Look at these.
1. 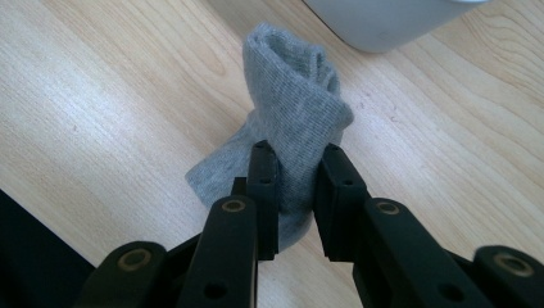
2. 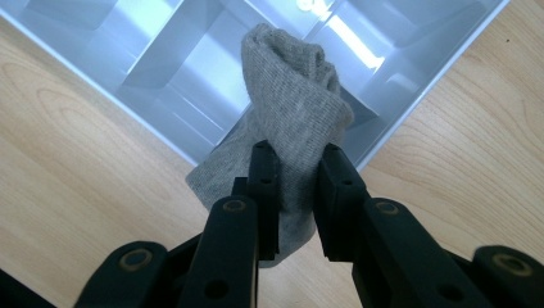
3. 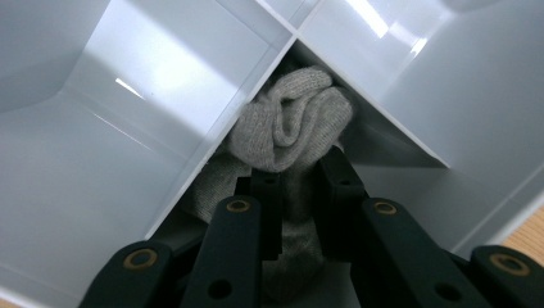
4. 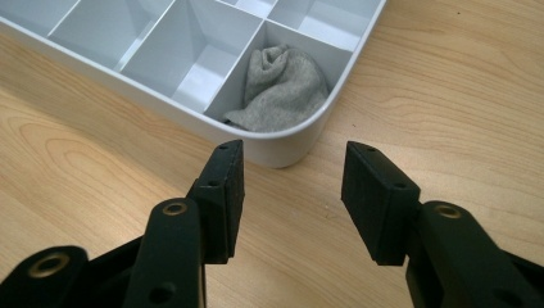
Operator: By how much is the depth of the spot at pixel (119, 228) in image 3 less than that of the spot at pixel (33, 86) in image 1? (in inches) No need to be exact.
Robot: 3
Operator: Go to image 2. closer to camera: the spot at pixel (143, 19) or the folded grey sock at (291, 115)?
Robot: folded grey sock at (291, 115)
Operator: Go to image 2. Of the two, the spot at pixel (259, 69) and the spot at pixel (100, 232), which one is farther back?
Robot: spot at pixel (100, 232)
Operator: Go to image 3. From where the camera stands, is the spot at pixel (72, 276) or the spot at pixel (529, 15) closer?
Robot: spot at pixel (72, 276)
